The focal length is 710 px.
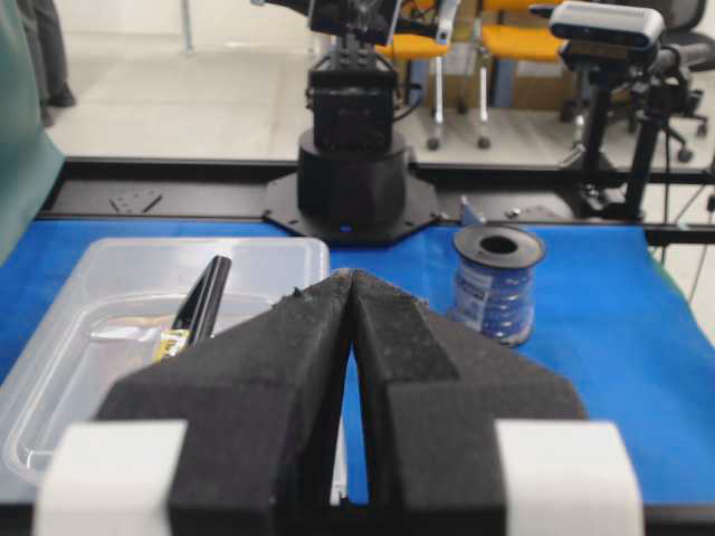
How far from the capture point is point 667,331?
1.853ft

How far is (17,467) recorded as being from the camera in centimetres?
9.0

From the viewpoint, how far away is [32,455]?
9.0 cm

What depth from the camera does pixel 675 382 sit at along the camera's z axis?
0.308 ft

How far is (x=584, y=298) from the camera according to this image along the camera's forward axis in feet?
2.007

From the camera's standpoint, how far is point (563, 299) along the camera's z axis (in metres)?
0.609

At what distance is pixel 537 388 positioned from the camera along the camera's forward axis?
6.3 centimetres

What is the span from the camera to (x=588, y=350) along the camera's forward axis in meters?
0.108

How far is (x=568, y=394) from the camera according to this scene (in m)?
0.062
